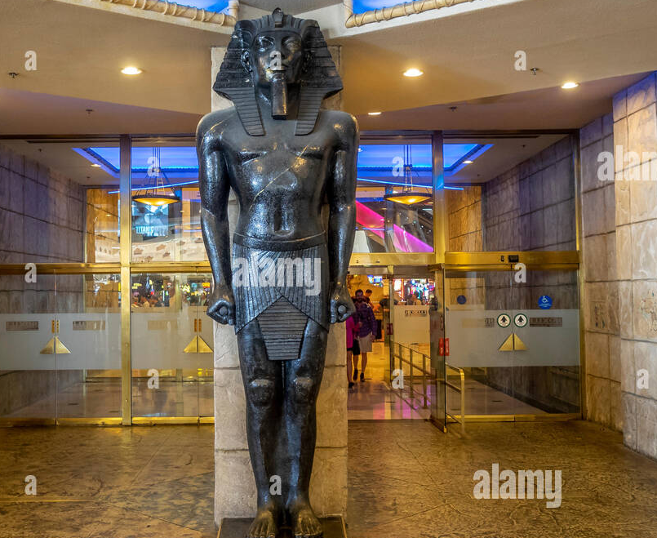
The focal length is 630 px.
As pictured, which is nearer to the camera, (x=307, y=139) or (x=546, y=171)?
(x=307, y=139)

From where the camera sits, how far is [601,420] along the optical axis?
722 centimetres

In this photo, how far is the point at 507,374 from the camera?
24.7 feet

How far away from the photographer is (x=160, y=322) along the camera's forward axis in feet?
23.6

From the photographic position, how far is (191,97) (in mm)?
5188

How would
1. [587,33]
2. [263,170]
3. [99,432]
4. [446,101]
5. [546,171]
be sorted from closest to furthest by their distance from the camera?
[263,170], [587,33], [446,101], [99,432], [546,171]

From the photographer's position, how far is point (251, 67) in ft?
11.3

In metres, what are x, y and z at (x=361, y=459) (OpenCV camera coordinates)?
(0.29, 1.68, 5.53)

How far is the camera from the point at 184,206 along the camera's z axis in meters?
7.46

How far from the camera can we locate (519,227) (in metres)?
8.13

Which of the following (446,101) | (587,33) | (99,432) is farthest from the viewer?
(99,432)

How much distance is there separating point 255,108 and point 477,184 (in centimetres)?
537

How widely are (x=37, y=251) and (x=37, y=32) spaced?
4.52m

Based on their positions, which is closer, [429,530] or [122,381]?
[429,530]

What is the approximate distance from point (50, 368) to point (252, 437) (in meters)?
4.63

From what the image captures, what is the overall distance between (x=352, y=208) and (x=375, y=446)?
3260 millimetres

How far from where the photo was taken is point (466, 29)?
395 centimetres

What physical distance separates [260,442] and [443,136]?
17.3 ft

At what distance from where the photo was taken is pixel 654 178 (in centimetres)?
583

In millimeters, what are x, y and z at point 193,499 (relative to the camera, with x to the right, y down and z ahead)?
(-963, 1636, 4345)

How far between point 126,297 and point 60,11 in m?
4.20

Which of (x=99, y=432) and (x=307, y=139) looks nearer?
(x=307, y=139)

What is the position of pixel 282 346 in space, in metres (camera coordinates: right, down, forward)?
(-0.24, 0.41, 3.32)
